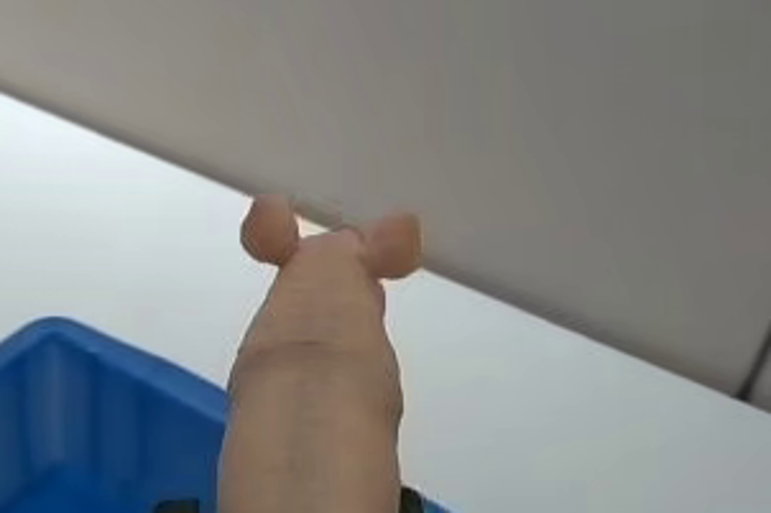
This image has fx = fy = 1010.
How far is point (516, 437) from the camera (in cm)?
45.3
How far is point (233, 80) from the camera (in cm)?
58.2
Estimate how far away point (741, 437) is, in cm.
46.6
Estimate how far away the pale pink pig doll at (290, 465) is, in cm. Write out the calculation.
Actual span: about 2.8 cm
Endpoints: (221, 462), (399, 472)
Apparent span = sqrt((399 - 221)^2 + (472 - 462)^2) = 178 px
Depth = focal length * actual span / apparent span = 1010 * 2.8 / 178 = 15.9 cm
